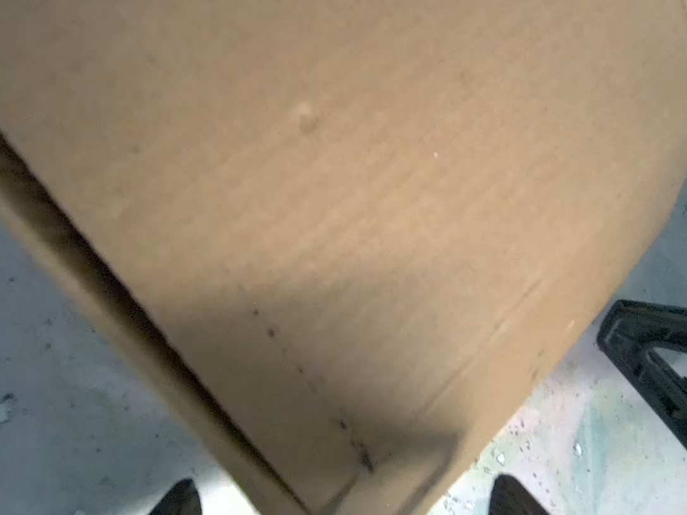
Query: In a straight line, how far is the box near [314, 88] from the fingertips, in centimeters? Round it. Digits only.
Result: 8
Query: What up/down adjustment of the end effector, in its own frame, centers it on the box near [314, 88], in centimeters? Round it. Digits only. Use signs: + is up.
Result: 8
